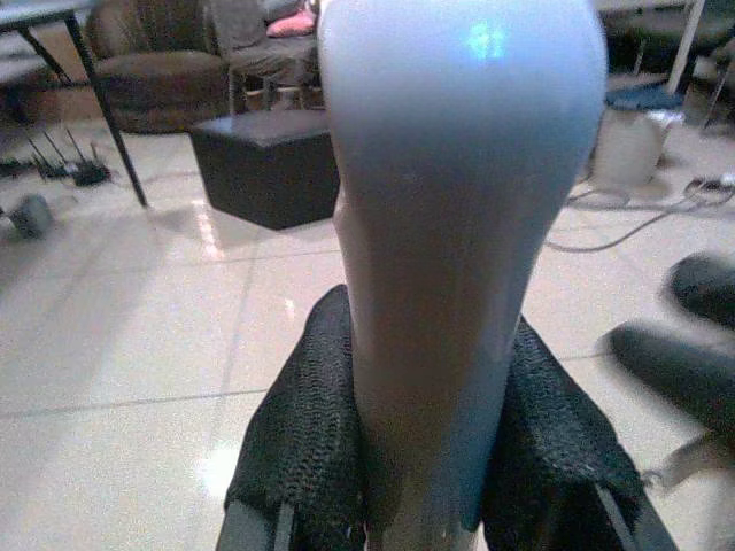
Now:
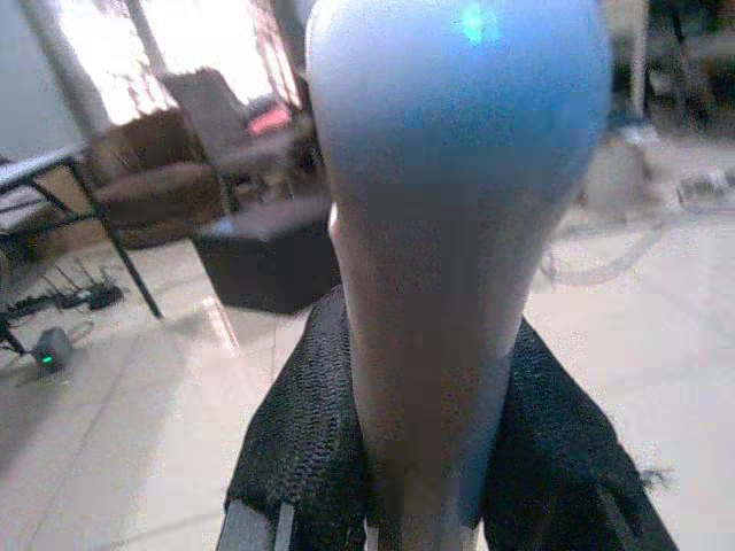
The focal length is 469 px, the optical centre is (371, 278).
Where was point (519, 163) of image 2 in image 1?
on the gripper
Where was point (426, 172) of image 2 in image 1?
moved
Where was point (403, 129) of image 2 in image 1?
moved
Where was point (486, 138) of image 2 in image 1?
on the gripper
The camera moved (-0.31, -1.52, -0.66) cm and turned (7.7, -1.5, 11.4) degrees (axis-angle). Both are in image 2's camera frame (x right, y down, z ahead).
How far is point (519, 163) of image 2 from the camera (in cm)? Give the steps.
Match in image 1: it moves with the camera, so can't triangulate
Depth ~ 5.4 cm
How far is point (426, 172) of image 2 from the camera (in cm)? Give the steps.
Match in image 1: it moved, so can't triangulate
Depth ~ 5.4 cm
